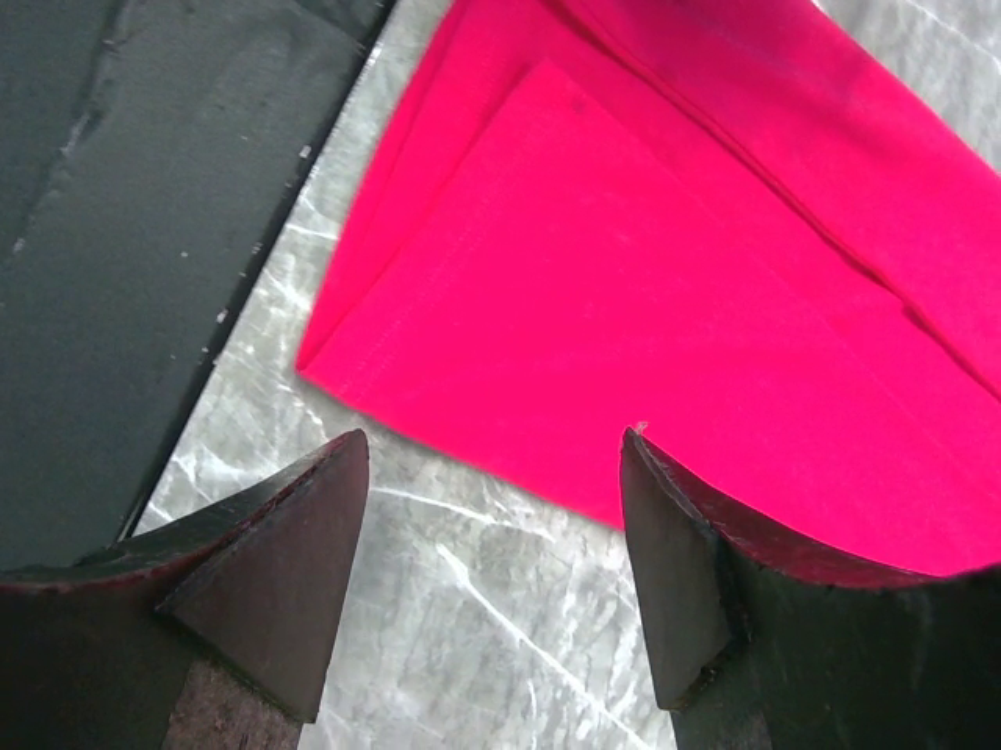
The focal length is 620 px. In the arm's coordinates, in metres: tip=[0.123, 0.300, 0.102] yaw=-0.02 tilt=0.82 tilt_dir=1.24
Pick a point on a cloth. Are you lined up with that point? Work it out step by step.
Cloth: pixel (679, 219)
Where the gripper would land if it went straight down: (428, 396)
Gap right in the picture ~ 0.107 m
Gap up in the picture ~ 0.070 m
Picture right, in the arm's axes = (cos(yaw), sin(yaw)) = (cos(-0.02), sin(-0.02)) = (1.000, -0.020)
Picture up, in the arm's axes = (-sin(yaw), cos(yaw)) = (0.020, 1.000)
Move = gap right * picture right + gap up * picture up = 0.107 * (1.000, -0.020) + 0.070 * (0.020, 1.000) = (0.108, 0.068) m
Target = tip + move = (0.123, 0.300) + (0.108, 0.068) = (0.231, 0.368) m
Distance to move = sqrt(0.108**2 + 0.068**2) = 0.128 m
Lined up (within 0.02 m)? 0.128 >= 0.02, so no
